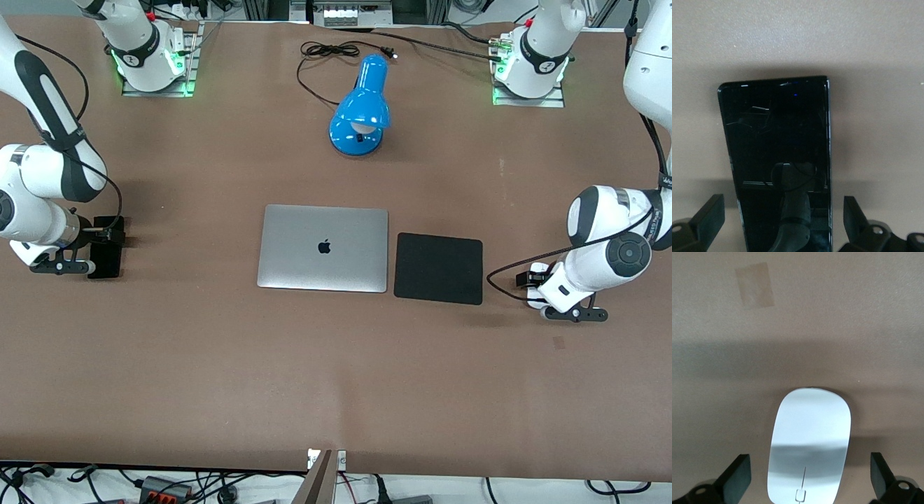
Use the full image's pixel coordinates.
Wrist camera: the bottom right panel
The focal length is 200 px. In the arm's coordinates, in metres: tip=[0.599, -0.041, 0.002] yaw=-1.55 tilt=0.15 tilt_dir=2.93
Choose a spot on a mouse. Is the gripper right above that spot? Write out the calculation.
Mouse: pixel (809, 441)
Going straight down, the gripper lands at: (811, 457)
Offset right in the picture ≈ 0.000 m
Offset up in the picture ≈ 0.018 m
Picture right, in the arm's axes = (cos(yaw), sin(yaw)) = (cos(-1.55), sin(-1.55)) = (0.021, -1.000)
Picture up, in the arm's axes = (-sin(yaw), cos(yaw)) = (1.000, 0.021)
Move = offset right × picture right + offset up × picture up = 0.000 × (0.021, -1.000) + 0.018 × (1.000, 0.021) = (0.018, 0.000) m
Goal = tip + move = (0.599, -0.041) + (0.018, 0.000) = (0.617, -0.041) m
Distance to move = √(0.018² + 0.000²) = 0.018 m
Lined up (within 0.02 m)? 0.018 < 0.02, so yes
